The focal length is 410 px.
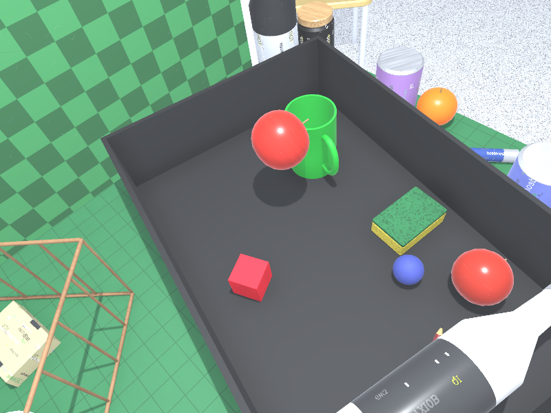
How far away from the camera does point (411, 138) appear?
24.23 inches

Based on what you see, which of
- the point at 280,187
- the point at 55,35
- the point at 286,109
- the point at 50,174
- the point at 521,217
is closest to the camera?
the point at 521,217

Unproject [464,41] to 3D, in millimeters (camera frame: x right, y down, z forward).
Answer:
(1031, -899, 2250)

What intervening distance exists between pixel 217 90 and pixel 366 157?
269 mm

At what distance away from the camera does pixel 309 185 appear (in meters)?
0.673

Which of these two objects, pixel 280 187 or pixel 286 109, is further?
pixel 280 187

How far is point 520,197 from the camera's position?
0.488 m

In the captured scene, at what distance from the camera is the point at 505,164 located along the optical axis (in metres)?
0.657

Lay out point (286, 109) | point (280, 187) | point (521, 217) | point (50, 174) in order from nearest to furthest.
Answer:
point (521, 217) → point (286, 109) → point (280, 187) → point (50, 174)

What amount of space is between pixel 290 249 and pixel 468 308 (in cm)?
24.7

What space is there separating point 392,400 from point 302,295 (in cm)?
21.2

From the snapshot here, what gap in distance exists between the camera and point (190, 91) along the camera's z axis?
3.430 ft

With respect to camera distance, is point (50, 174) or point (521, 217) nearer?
point (521, 217)

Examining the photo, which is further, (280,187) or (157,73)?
(157,73)

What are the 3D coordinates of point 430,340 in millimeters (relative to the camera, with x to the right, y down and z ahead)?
(192, 166, 511)

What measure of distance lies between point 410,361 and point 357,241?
221 millimetres

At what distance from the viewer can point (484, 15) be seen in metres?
2.367

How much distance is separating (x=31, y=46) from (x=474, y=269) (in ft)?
2.616

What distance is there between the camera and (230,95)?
68.9cm

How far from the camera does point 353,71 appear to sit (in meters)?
0.661

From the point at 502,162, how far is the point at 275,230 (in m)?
0.380

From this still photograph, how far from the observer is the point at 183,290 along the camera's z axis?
0.459 metres

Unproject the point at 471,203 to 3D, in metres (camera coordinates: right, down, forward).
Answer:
(0.271, -0.004, 0.571)
